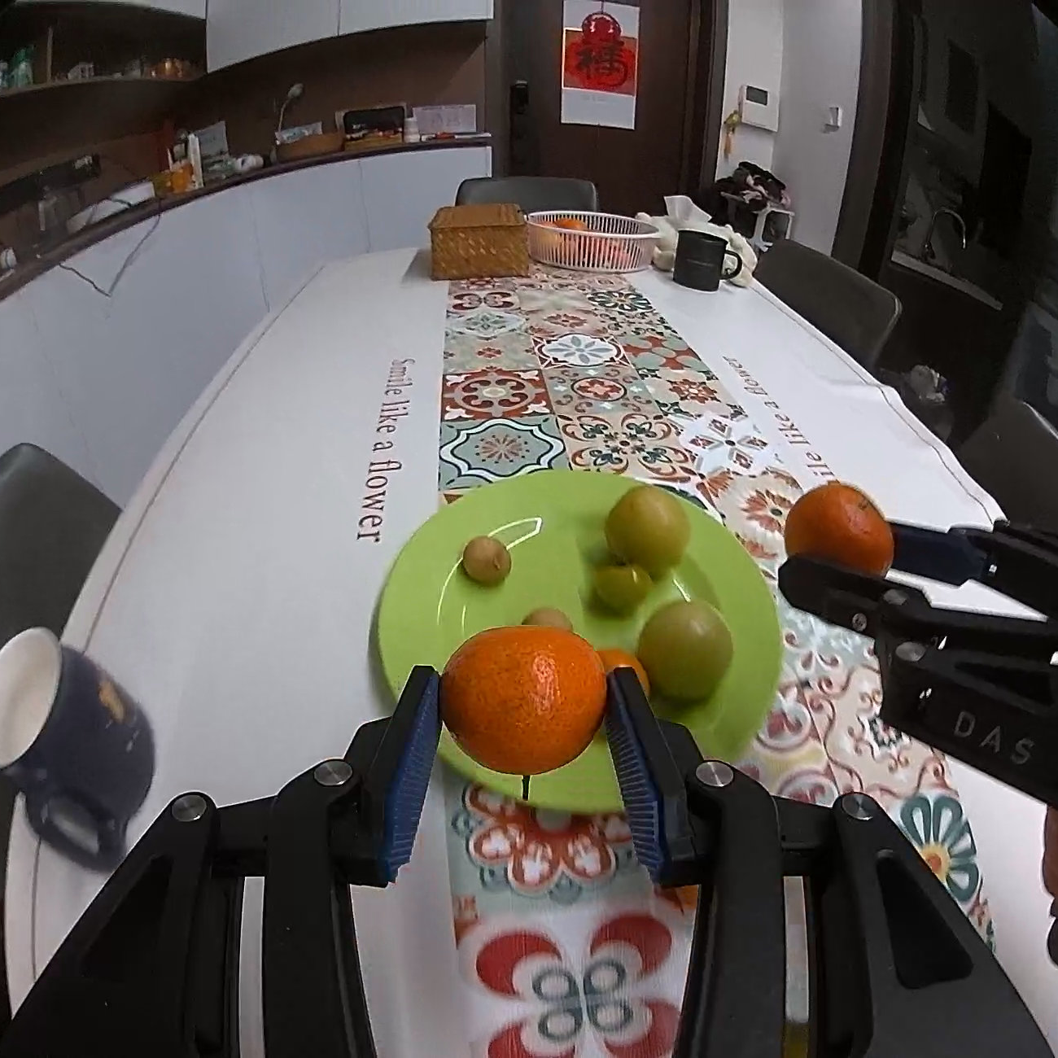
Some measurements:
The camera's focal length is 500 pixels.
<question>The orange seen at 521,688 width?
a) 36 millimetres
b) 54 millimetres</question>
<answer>a</answer>
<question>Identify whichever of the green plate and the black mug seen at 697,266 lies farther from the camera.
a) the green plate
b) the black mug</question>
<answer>b</answer>
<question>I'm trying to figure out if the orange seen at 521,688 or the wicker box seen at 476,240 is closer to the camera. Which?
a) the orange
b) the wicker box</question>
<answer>a</answer>
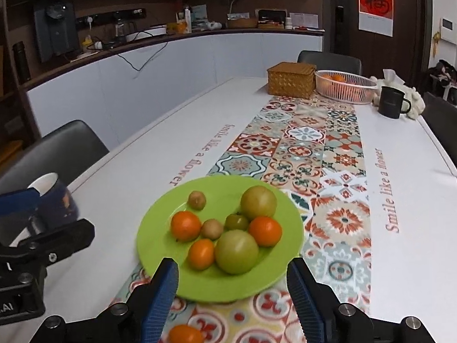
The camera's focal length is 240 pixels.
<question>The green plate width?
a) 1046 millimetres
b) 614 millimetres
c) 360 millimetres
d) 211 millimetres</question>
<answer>d</answer>
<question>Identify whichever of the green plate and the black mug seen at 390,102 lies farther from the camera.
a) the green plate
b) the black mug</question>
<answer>b</answer>
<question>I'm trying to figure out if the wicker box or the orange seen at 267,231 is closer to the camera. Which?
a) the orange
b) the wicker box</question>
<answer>a</answer>
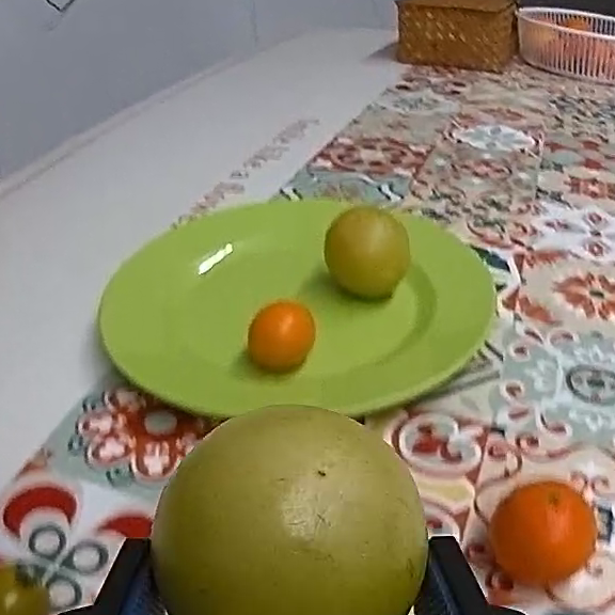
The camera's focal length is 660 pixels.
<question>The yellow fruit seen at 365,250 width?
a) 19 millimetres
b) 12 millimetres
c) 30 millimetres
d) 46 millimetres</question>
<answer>d</answer>
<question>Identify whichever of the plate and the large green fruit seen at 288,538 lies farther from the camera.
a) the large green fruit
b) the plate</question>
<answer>b</answer>
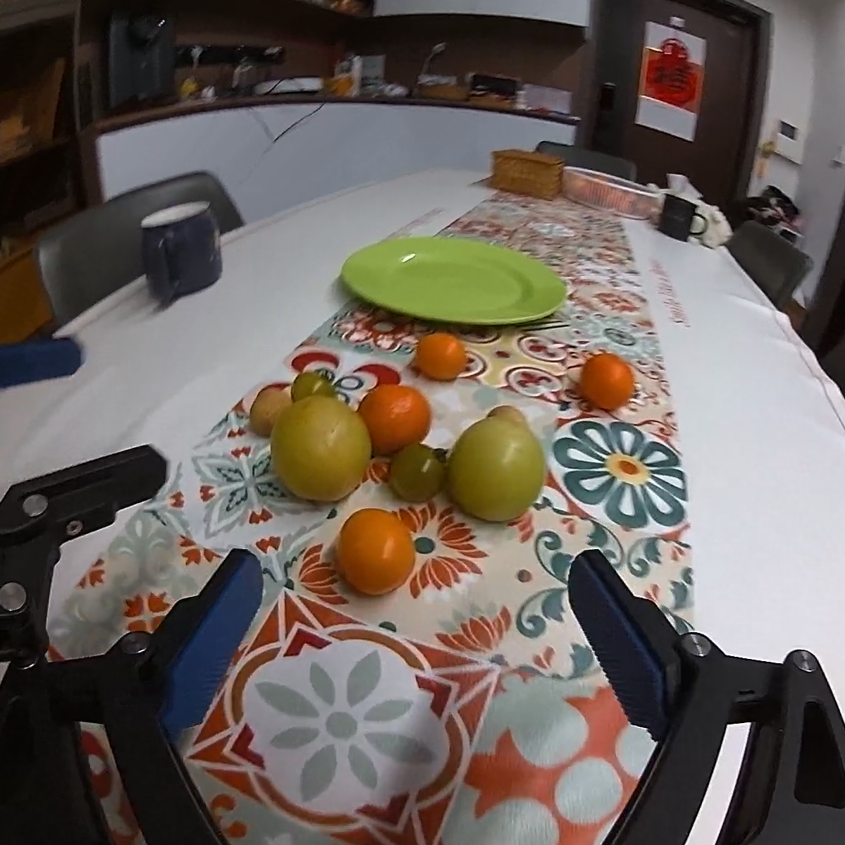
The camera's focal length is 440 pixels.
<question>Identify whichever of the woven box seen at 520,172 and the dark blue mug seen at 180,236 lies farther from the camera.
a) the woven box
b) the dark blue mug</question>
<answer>a</answer>
